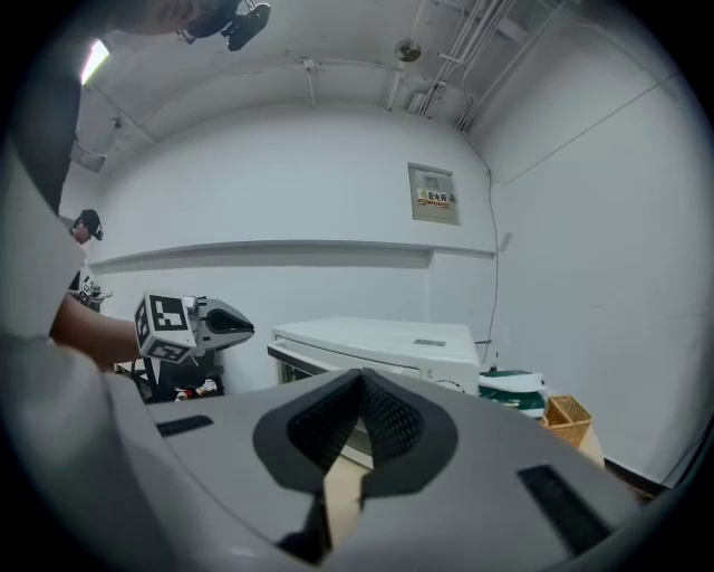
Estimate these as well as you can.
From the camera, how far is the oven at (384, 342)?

26.8 centimetres.

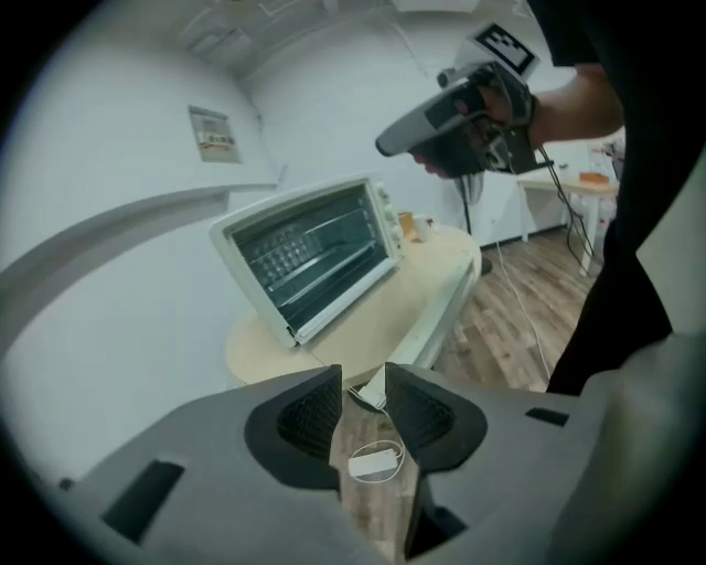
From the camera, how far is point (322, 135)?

130.5 centimetres.

